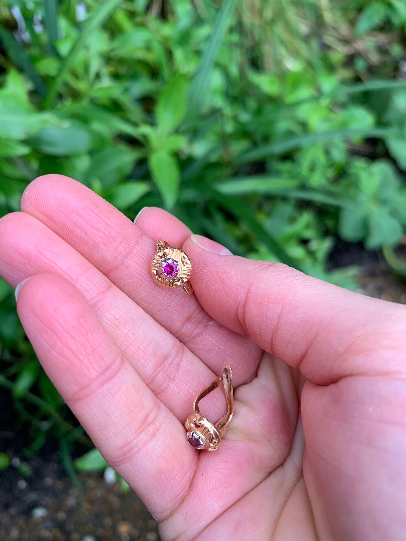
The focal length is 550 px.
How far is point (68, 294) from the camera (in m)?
0.305
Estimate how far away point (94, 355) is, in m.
0.311
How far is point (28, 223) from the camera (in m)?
0.333
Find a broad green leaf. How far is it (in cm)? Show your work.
Location: (62, 140)
Edge pixels: (29, 141), (91, 139)
Apparent size = sqrt((91 - 29)^2 + (141 - 139)^2) = 62 px
True size ≈ 4.5 cm
Distance = focal length * true size / apparent size = 550 * 4.5 / 62 = 39.9 cm
